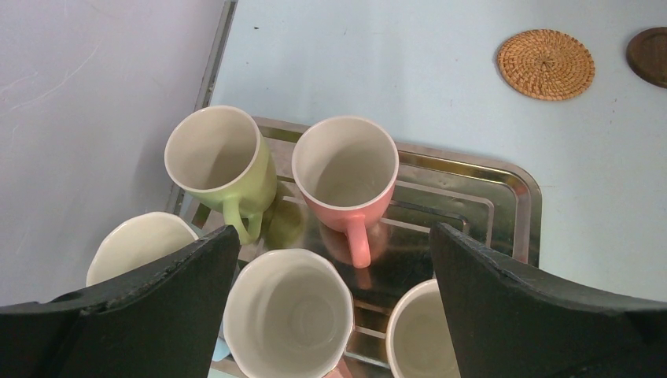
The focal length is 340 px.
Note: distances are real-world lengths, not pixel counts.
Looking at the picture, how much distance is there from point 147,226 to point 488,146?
33.6 centimetres

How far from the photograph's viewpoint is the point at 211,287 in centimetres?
11.9

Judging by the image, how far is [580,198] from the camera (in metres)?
0.336

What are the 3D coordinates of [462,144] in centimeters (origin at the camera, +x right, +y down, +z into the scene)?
(14.0, -4.9, 37.2)

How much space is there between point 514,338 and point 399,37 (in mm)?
431

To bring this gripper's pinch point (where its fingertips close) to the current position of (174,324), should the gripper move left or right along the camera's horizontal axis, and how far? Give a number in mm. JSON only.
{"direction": "left", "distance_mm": 43}

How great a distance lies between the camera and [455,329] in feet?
0.392

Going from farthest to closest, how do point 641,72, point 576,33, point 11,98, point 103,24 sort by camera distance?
point 576,33 → point 641,72 → point 103,24 → point 11,98

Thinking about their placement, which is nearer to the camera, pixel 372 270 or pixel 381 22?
pixel 372 270

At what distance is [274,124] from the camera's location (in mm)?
396

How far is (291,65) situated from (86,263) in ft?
1.035

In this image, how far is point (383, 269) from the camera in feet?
1.069

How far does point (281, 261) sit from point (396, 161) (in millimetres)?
111

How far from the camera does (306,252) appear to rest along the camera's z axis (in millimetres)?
221

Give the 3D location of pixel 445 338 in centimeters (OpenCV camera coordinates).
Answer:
(9.6, 13.0, 29.5)

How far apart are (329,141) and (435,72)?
20.3cm

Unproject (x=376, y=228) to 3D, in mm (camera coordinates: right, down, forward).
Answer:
(41, 40, 343)

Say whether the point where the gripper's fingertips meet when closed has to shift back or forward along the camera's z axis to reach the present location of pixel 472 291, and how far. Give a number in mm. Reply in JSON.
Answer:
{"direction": "back", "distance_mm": 45}

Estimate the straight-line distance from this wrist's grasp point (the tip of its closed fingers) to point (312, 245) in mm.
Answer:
197

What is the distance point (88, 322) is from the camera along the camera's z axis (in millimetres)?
60

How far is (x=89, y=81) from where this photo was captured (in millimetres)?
312

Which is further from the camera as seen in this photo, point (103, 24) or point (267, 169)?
point (103, 24)

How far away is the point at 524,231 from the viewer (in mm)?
323

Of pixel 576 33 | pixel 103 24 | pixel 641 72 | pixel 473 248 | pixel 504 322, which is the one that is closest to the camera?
pixel 504 322

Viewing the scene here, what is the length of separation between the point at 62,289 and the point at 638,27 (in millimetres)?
686

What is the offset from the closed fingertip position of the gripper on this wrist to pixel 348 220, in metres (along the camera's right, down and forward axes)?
(0.011, 0.004, 0.109)

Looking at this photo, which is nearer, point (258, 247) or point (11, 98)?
point (11, 98)
